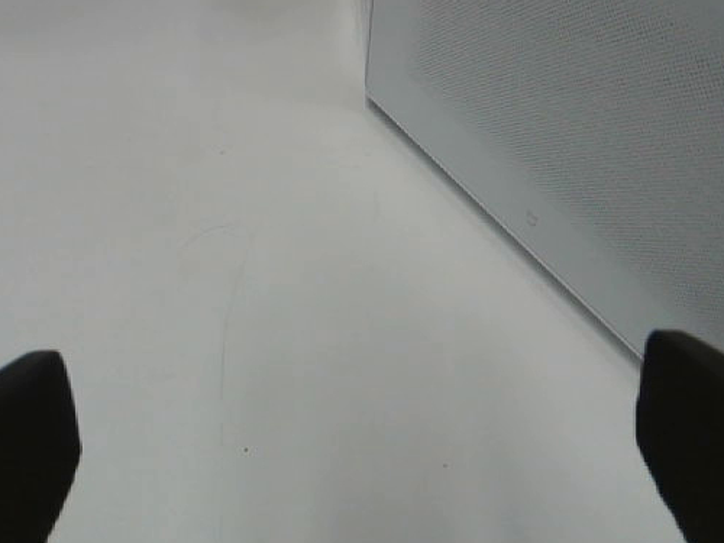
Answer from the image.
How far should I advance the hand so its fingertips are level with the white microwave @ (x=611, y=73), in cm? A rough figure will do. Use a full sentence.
Only counting the approach direction, the white microwave @ (x=611, y=73) is forward of the fingertip plane by 24 cm.
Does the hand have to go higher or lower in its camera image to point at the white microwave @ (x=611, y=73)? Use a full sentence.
In the camera picture, the vertical way to aim at the white microwave @ (x=611, y=73) is up.
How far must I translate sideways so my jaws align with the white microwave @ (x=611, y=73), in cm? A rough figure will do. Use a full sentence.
The off-center distance of the white microwave @ (x=611, y=73) from the gripper centerline is 12 cm right.
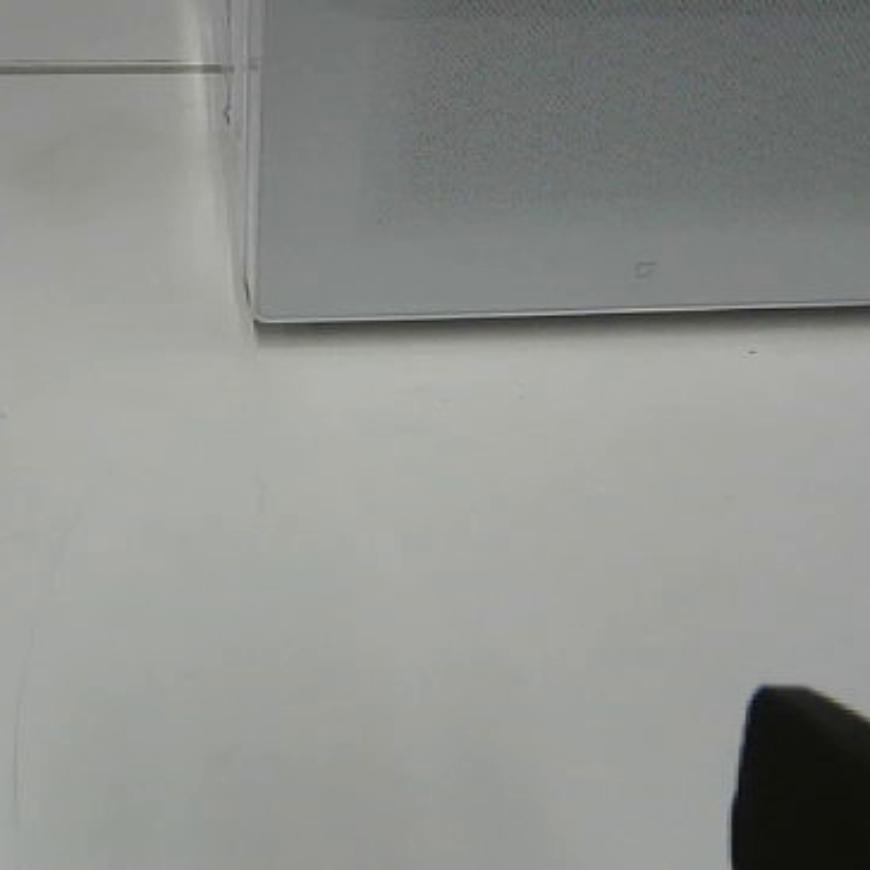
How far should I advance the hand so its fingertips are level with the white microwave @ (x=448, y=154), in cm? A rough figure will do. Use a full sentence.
Only counting the approach direction, the white microwave @ (x=448, y=154) is forward of the fingertip plane by 40 cm.
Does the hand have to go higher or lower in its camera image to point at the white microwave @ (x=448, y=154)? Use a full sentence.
In the camera picture, the vertical way to aim at the white microwave @ (x=448, y=154) is up.
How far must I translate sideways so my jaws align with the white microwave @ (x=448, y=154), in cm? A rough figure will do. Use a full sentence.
The off-center distance of the white microwave @ (x=448, y=154) from the gripper centerline is 8 cm right.
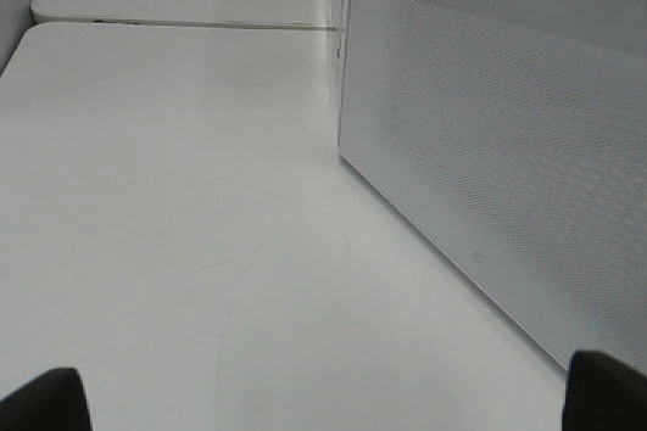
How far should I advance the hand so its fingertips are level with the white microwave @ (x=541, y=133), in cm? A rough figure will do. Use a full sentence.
Only counting the approach direction, the white microwave @ (x=541, y=133) is forward of the fingertip plane by 24 cm.
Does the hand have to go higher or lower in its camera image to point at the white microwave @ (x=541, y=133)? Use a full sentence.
In the camera picture, the vertical way to aim at the white microwave @ (x=541, y=133) is up.
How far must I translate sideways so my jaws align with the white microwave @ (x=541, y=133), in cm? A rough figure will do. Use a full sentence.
The off-center distance of the white microwave @ (x=541, y=133) from the gripper centerline is 12 cm right.
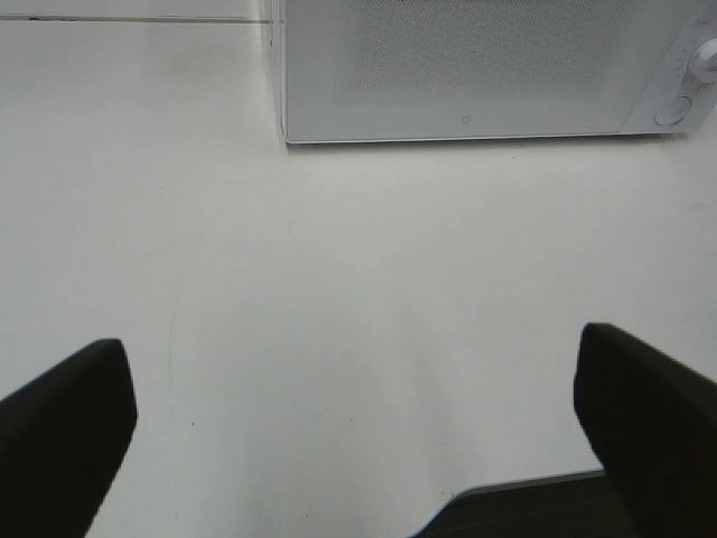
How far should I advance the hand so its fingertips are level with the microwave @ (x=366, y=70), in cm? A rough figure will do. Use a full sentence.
Only counting the approach direction, the microwave @ (x=366, y=70) is forward of the fingertip plane by 39 cm.
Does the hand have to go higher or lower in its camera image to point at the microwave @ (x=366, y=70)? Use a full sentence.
In the camera picture, the vertical way to aim at the microwave @ (x=366, y=70) is up.
